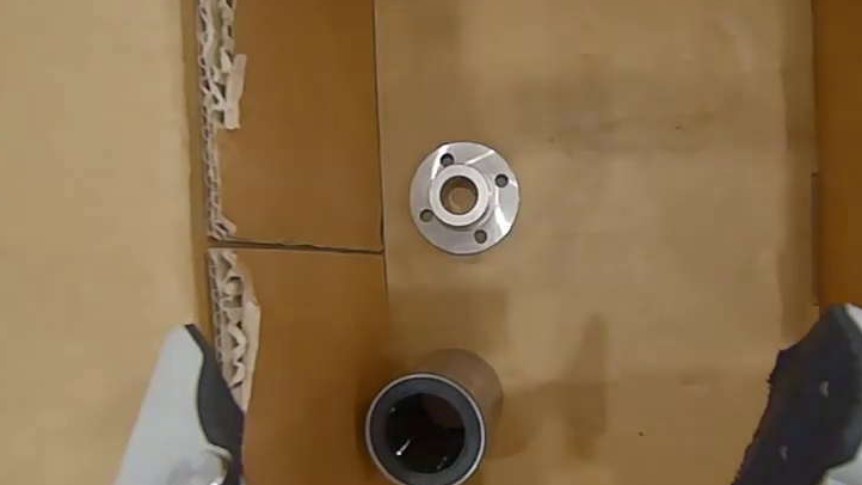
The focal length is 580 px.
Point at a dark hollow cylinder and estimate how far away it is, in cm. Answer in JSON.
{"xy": [428, 435], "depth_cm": 25.8}
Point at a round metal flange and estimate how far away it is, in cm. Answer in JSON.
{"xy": [462, 196], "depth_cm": 29.3}
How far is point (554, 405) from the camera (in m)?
0.297
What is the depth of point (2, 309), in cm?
14.7
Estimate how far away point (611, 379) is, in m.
0.293
